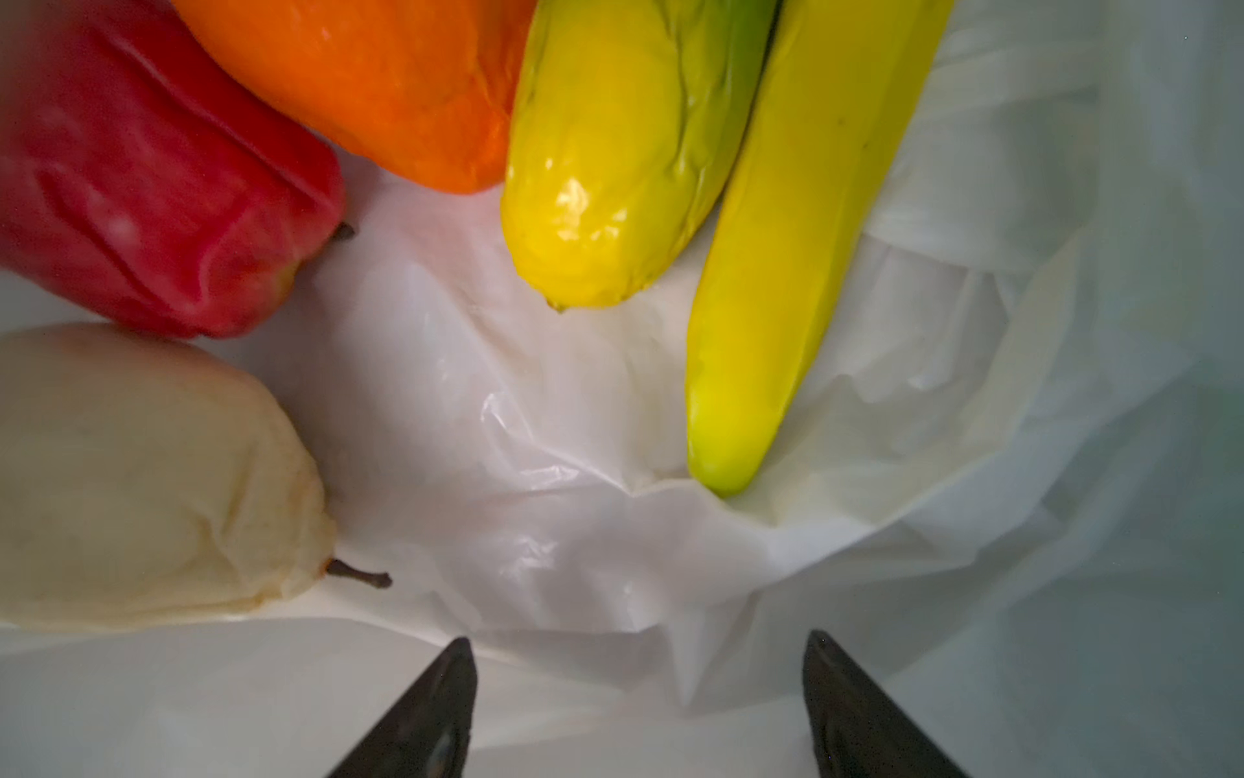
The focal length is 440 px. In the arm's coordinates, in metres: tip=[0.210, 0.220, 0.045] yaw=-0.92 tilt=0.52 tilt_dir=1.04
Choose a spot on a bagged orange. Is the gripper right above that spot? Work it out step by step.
Bagged orange: pixel (395, 76)
Where the gripper would land: (649, 598)
Offset right in the image ≈ -0.036 m
Offset up in the image ≈ 0.106 m
Image right, in the arm's axes = (cos(yaw), sin(yaw)) = (cos(-0.92), sin(-0.92)) = (0.606, -0.796)
Image up, in the arm's axes = (-sin(yaw), cos(yaw)) = (0.796, 0.606)
Move = offset right × image right + offset up × image up = -0.036 × (0.606, -0.796) + 0.106 × (0.796, 0.606) = (0.063, 0.093) m
New position = tip + move = (0.210, 0.220) + (0.063, 0.093) = (0.273, 0.313) m
Length of the move = √(0.063² + 0.093²) = 0.112 m
Lined up (within 0.02 m)? 0.112 ≥ 0.02, so no
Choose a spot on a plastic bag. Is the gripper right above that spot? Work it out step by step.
Plastic bag: pixel (564, 539)
Where the gripper would land: (649, 598)
Offset right in the image ≈ -0.025 m
Offset up in the image ≈ 0.015 m
Image right, in the arm's axes = (cos(yaw), sin(yaw)) = (cos(-0.92), sin(-0.92)) = (0.606, -0.796)
Image up, in the arm's axes = (-sin(yaw), cos(yaw)) = (0.796, 0.606)
Move = offset right × image right + offset up × image up = -0.025 × (0.606, -0.796) + 0.015 × (0.796, 0.606) = (-0.003, 0.029) m
New position = tip + move = (0.210, 0.220) + (-0.003, 0.029) = (0.207, 0.249) m
Length of the move = √((-0.003)² + 0.029²) = 0.029 m
Lined up (within 0.02 m)? 0.029 ≥ 0.02, so no
